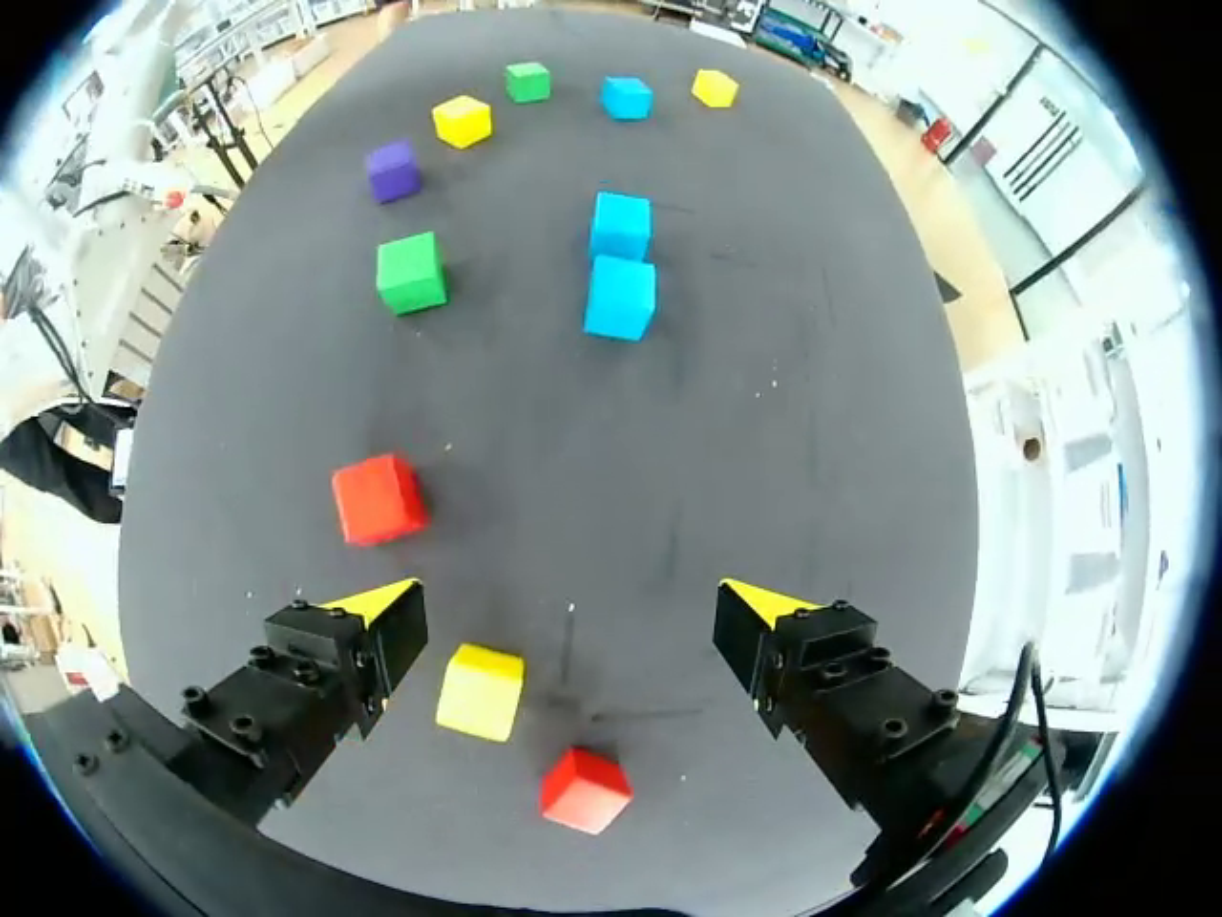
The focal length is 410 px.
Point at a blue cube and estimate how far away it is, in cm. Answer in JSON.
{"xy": [621, 304], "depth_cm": 17.9}
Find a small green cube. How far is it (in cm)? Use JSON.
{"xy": [409, 262], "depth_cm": 17.1}
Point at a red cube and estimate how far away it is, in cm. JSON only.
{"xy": [379, 501], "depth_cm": 14.6}
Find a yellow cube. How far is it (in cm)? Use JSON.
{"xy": [482, 686], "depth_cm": 13.3}
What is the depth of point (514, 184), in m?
0.23
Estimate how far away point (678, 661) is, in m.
0.17
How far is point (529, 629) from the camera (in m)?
0.17
